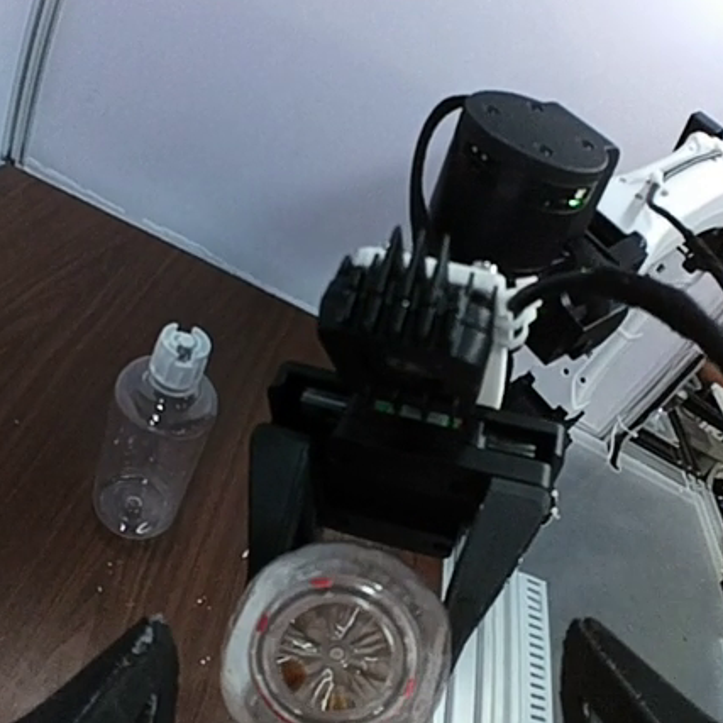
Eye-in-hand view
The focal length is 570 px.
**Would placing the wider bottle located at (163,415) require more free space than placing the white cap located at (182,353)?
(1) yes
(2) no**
(1)

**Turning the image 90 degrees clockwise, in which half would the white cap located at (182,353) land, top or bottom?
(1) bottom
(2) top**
(2)

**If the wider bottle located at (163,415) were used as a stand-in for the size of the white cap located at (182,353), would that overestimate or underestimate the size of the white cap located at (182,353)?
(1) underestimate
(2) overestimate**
(2)

